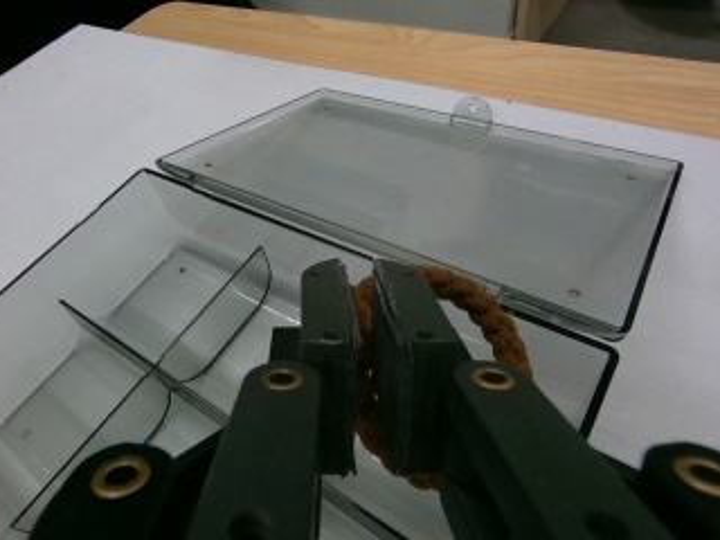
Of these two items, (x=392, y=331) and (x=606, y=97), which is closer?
(x=392, y=331)

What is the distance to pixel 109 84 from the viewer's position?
0.346 meters

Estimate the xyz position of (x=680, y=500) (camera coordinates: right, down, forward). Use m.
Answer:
(0.032, 0.023, 0.053)

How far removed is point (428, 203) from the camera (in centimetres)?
22.0

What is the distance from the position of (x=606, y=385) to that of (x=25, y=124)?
38.8cm

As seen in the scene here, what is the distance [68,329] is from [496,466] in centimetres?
19.1

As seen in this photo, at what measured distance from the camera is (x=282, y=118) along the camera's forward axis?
0.269m

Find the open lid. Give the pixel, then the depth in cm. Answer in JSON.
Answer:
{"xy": [424, 196], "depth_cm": 22.3}

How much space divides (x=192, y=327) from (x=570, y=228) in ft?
0.494

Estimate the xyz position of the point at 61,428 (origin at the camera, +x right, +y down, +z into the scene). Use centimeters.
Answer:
(-11.3, 6.0, 17.5)

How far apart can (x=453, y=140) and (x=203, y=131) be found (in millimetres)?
148

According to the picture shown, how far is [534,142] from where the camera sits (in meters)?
0.234

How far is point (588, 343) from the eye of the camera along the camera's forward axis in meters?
0.124

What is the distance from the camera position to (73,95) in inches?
13.59

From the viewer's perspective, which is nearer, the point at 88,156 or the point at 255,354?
the point at 255,354

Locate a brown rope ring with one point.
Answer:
(469, 307)

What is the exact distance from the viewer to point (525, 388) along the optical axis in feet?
0.225

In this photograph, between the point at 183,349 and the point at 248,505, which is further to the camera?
the point at 183,349

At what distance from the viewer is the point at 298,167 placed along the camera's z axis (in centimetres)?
25.0
